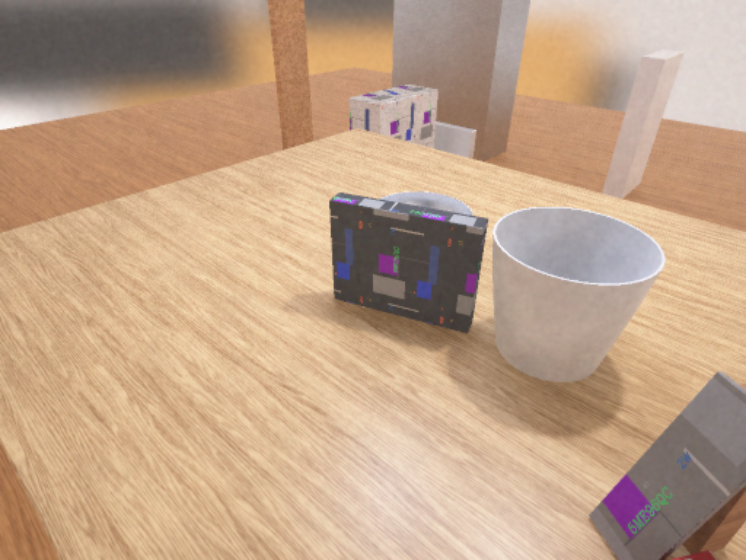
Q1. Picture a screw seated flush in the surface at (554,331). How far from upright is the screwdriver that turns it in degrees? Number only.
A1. 81

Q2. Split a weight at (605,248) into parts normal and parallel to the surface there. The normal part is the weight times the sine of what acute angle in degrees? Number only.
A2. 8

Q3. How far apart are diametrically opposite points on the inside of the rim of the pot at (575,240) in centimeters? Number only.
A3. 16.9

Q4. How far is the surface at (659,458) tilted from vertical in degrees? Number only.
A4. 21

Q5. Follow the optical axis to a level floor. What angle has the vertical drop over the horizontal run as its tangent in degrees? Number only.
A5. 33

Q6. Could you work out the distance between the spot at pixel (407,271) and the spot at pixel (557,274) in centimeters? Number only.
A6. 19.9

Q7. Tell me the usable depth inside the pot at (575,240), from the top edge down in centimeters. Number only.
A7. 14.7

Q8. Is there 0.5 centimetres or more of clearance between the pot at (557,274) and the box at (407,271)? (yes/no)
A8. yes

